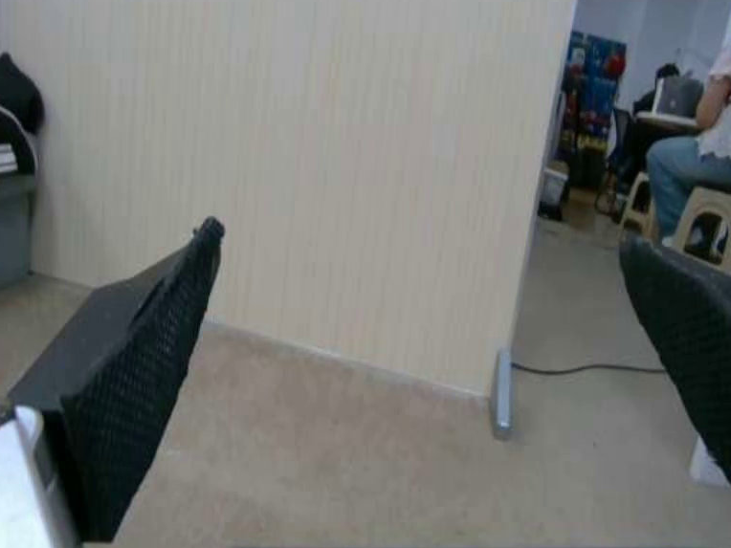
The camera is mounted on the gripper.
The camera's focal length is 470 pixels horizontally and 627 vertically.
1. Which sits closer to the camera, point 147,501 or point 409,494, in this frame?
Point 147,501
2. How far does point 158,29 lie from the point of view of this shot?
107.9 cm
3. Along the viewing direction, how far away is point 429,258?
111.4 cm
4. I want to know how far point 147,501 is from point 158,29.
77.7 cm
